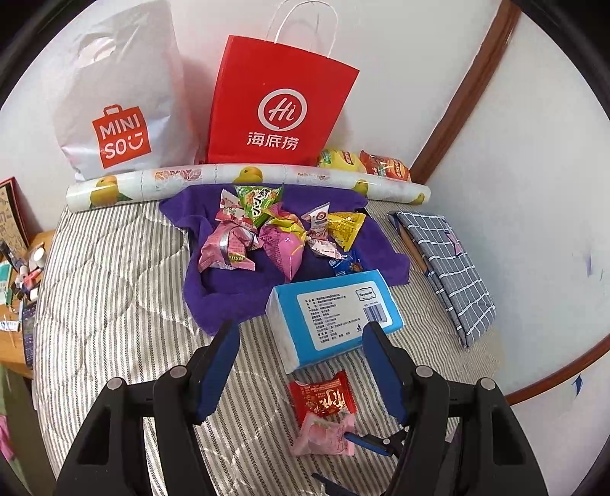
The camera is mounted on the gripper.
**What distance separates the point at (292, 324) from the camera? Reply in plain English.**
The distance between the camera and the point at (292, 324) comes out to 230 millimetres.

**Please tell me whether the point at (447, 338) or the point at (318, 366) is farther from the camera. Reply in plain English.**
Comparing the point at (318, 366) and the point at (447, 338), the more distant object is the point at (447, 338).

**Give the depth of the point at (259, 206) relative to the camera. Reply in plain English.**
The distance between the lens and the point at (259, 206) is 315 millimetres.

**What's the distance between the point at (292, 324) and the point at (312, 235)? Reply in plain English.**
From the point at (292, 324) to the point at (312, 235) it is 159 millimetres.

